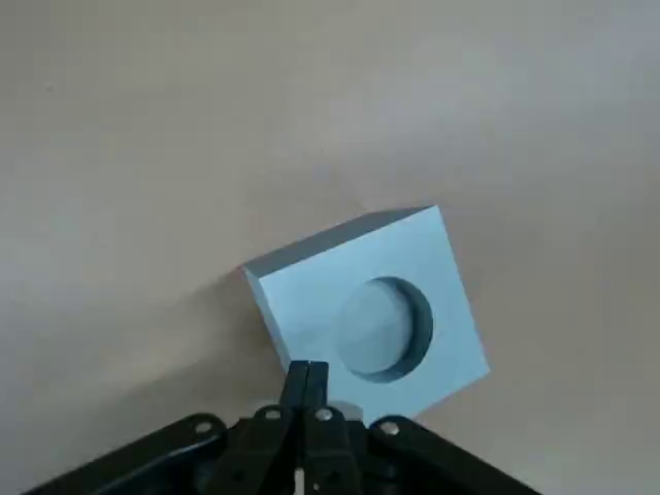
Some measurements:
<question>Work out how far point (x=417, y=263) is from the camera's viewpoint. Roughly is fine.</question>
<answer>18 cm</answer>
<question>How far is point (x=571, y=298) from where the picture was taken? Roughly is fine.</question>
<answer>30 cm</answer>
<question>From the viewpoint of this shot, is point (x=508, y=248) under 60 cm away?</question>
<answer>yes</answer>
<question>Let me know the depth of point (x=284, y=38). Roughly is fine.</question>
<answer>23 cm</answer>
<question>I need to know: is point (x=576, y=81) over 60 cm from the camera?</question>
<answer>no</answer>
